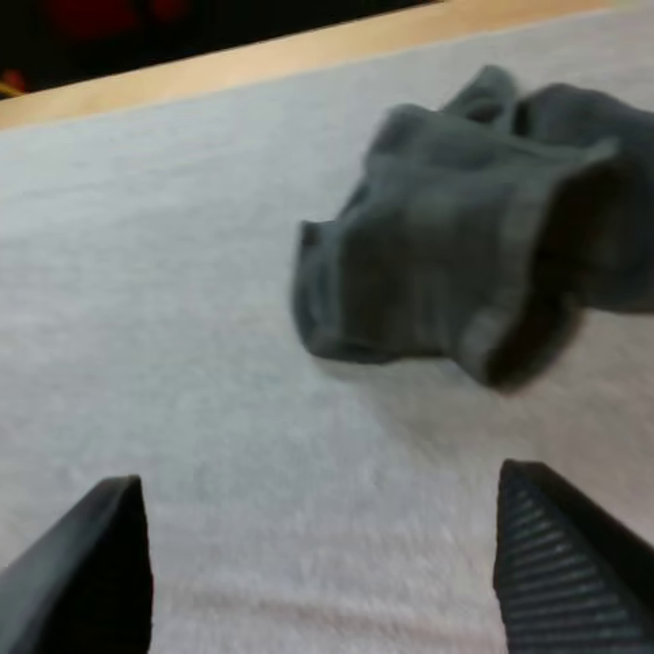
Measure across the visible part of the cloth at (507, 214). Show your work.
Physical size ≈ 16.8 cm
Endpoints: (480, 381), (526, 99)
Size in the image = √((526 − 480)² + (381 − 99)²) = 286 px
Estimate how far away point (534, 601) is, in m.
0.11
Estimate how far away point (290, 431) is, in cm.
47.8
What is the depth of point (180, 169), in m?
0.66
